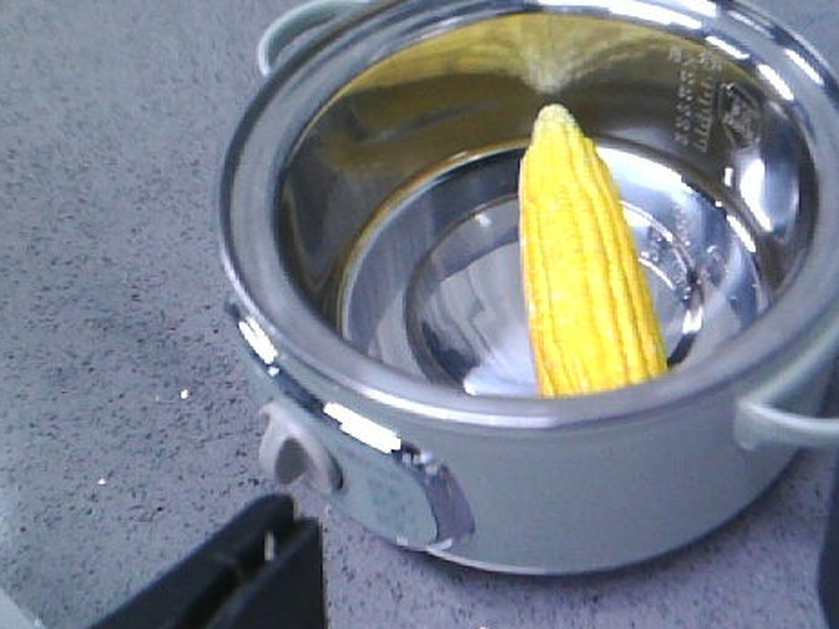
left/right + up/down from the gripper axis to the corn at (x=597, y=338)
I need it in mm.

13 mm right, 54 mm down

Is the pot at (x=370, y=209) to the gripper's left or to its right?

left

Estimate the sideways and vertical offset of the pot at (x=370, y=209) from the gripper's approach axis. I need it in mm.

86 mm left, 30 mm down

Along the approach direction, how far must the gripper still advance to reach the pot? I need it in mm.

297 mm

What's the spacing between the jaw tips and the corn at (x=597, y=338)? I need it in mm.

211 mm

